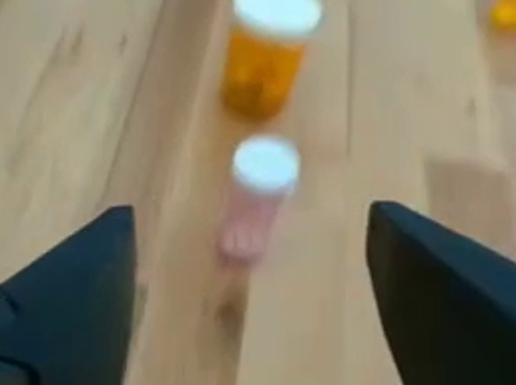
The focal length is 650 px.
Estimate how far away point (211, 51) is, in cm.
40.1
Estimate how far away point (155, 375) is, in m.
0.261
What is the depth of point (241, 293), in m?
0.291
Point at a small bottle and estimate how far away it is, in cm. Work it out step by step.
Location: (268, 161)
Opposite edges: (230, 195), (282, 204)
Size in pixels = sqrt((282 - 230)**2 + (204 - 195)**2) = 53 px
Actual size ~ 2.1 cm
Depth = focal length * actual size / size in pixels = 650 * 2.1 / 53 = 25.8 cm
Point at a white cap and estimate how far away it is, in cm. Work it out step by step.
Location: (276, 1)
Opposite edges: (233, 9), (322, 9)
Size in pixels = 322 - 233 = 89 px
Actual size ~ 4.6 cm
Depth = focal length * actual size / size in pixels = 650 * 4.6 / 89 = 33.6 cm
